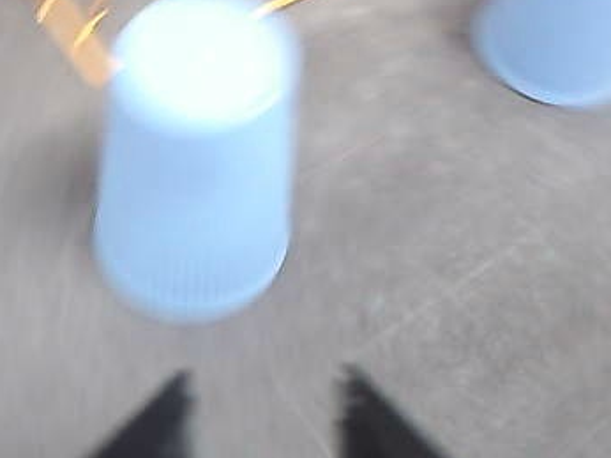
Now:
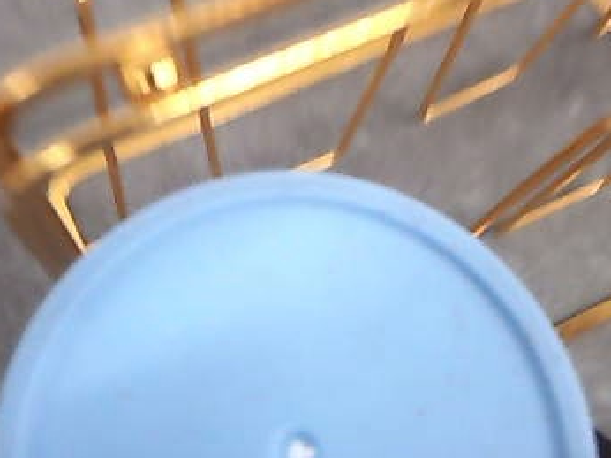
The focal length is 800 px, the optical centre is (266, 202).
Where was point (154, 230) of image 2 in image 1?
moved
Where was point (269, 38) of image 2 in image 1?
out of view
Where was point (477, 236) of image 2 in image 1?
out of view
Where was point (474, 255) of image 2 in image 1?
moved
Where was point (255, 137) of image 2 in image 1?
out of view
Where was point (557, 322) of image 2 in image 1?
out of view
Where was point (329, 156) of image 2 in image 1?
out of view
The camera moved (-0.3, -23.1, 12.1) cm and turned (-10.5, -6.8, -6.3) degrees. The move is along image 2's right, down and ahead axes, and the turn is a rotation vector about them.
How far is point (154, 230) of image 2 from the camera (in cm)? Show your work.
Same point in image 1: it moved, so can't triangulate
Depth ≈ 8.5 cm
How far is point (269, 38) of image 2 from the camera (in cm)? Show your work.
Same point in image 1: out of view, so can't triangulate
Depth ≈ 31.2 cm
